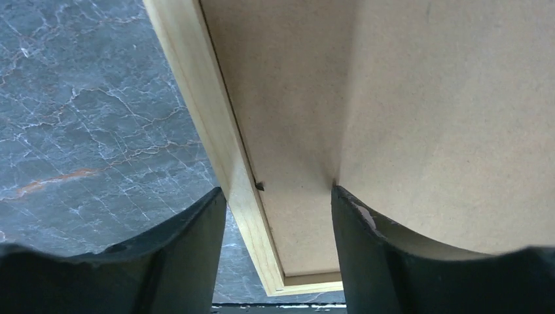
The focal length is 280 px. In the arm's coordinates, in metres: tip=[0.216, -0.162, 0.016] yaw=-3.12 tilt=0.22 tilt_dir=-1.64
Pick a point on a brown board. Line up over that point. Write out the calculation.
Brown board: at (392, 93)
Spot straight below the gripper: (278, 191)
Error right in the picture ≈ 0.047 m
Error up in the picture ≈ 0.057 m
Picture right, in the arm's axes = (cos(yaw), sin(yaw)) = (cos(-3.12), sin(-3.12)) = (-1.000, -0.022)
Picture up, in the arm's axes = (-sin(yaw), cos(yaw)) = (0.022, -1.000)
Move = error right × picture right + error up × picture up = 0.047 × (-1.000, -0.022) + 0.057 × (0.022, -1.000) = (-0.046, -0.058) m
New position = tip + move = (0.216, -0.162) + (-0.046, -0.058) = (0.170, -0.220) m
Length of the move = √((-0.046)² + (-0.058)²) = 0.074 m
Lined up before moving (within 0.02 m)? 0.074 ≥ 0.02, so no
